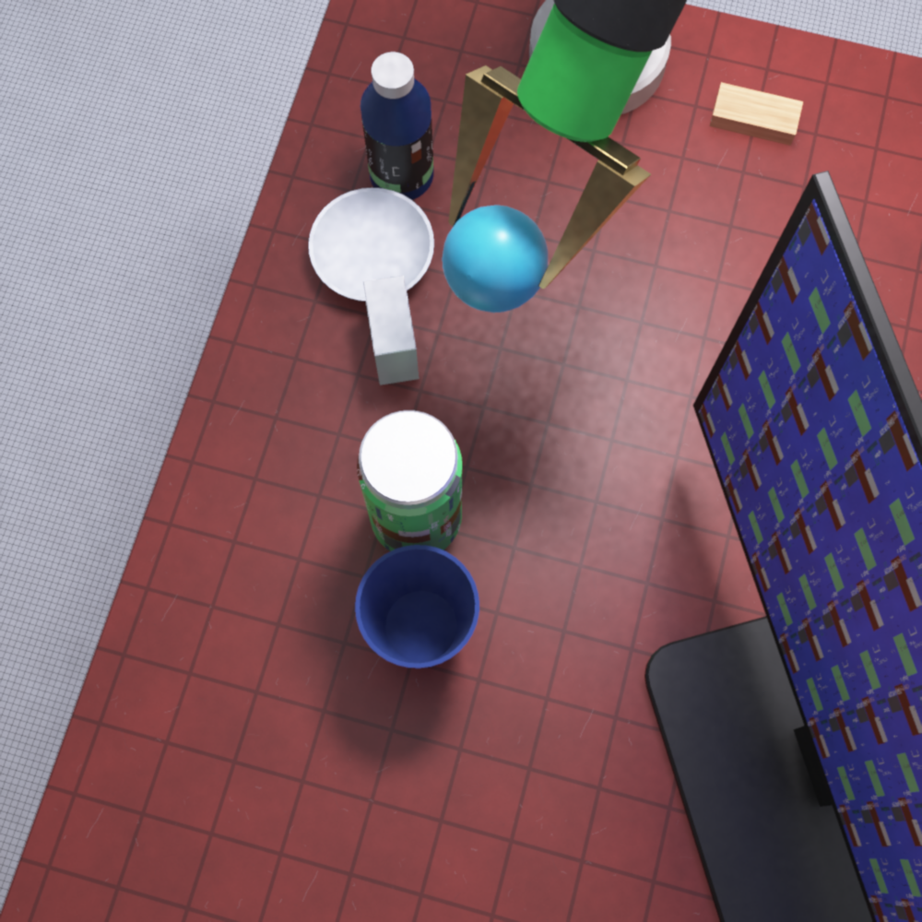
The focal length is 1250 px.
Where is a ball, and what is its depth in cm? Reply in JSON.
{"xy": [495, 258], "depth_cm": 75.5}
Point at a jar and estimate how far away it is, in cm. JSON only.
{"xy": [411, 480], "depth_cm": 79.9}
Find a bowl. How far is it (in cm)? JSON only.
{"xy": [370, 241], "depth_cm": 101.3}
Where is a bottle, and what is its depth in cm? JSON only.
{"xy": [397, 127], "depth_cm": 92.8}
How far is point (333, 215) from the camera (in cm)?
100.7
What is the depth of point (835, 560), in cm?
69.1
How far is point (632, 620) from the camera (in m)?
0.93
